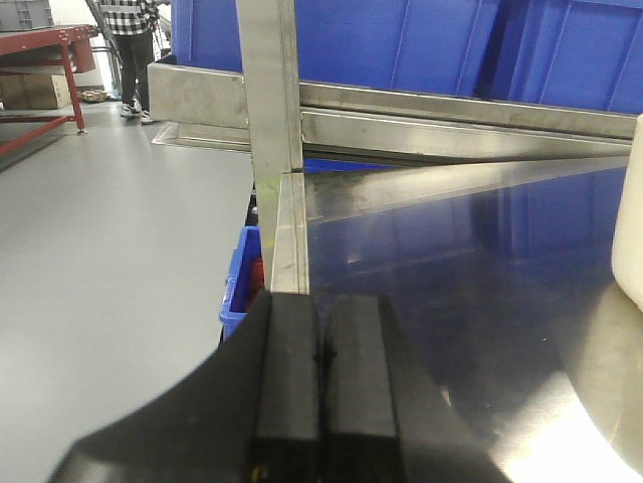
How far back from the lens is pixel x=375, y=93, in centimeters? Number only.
63.3
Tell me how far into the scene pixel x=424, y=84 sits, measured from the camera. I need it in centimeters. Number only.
72.7
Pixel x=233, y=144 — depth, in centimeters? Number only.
65.5
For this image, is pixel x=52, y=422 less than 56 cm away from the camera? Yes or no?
No.
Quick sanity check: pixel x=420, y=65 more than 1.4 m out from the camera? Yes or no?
No.
